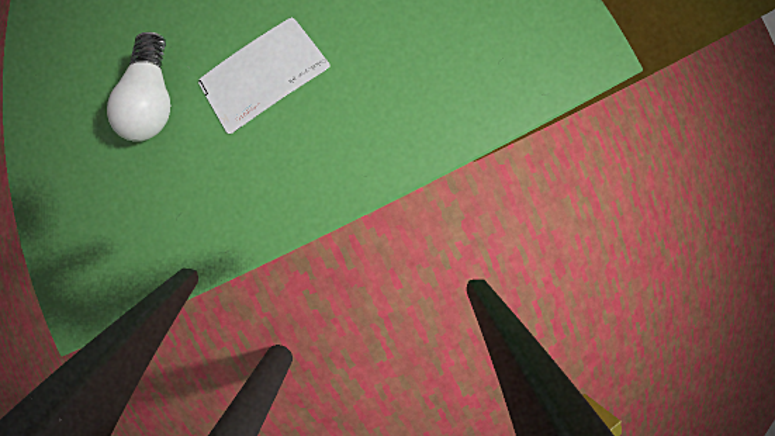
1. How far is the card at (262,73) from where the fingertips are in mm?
170
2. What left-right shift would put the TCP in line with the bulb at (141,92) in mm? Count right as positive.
-131
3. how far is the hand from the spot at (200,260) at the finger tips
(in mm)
144
